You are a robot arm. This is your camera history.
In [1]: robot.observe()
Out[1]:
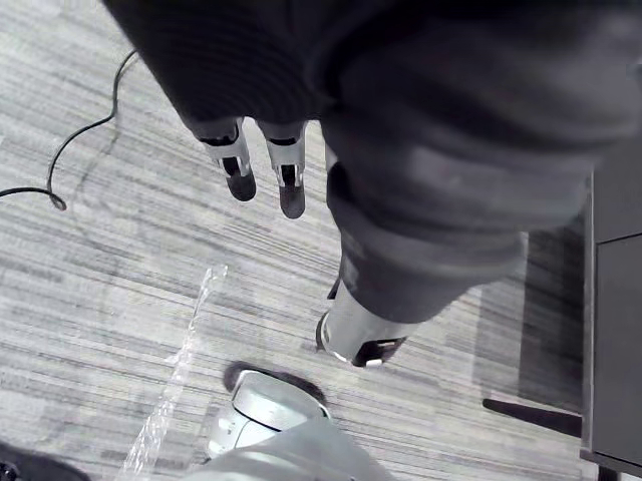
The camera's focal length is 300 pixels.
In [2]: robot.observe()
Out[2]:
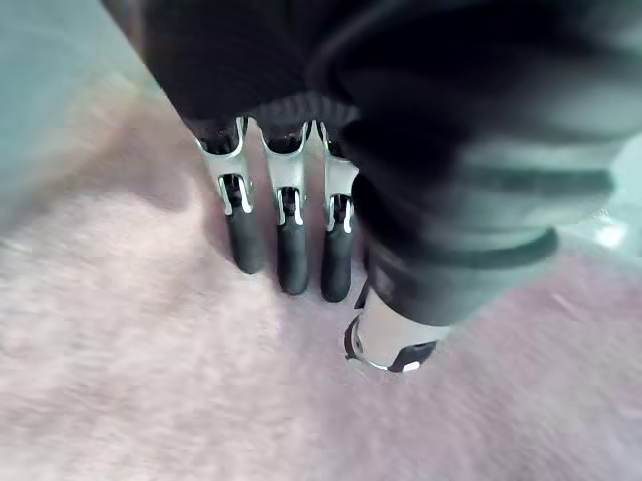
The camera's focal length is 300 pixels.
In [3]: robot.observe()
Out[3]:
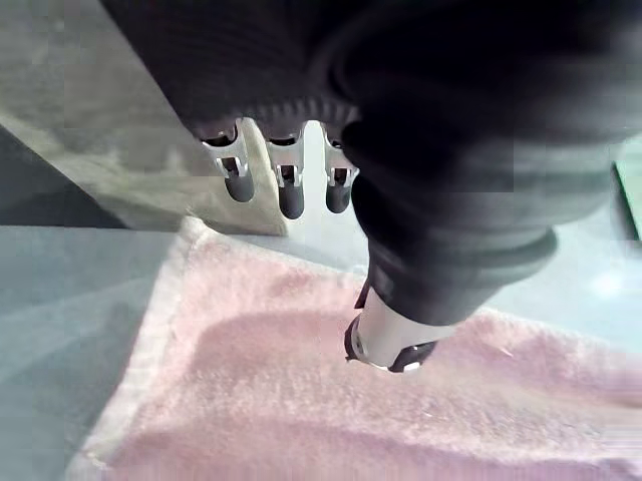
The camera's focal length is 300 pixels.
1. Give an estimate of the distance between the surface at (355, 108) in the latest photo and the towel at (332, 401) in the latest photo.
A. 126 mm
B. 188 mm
B
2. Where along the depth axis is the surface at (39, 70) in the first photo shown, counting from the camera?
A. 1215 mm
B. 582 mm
B
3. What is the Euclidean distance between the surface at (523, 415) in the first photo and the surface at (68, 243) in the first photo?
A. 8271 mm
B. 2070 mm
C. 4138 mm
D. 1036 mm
D
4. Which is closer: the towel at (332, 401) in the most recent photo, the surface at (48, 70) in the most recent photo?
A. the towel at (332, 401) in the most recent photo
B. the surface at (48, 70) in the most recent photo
B
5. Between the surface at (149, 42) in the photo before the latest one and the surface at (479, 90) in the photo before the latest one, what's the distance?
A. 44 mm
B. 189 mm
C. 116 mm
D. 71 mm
D
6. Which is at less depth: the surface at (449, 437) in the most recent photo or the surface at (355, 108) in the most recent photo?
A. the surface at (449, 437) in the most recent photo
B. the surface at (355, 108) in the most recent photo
B
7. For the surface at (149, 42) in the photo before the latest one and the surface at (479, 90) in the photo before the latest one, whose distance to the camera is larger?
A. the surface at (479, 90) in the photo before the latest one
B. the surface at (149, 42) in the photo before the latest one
B
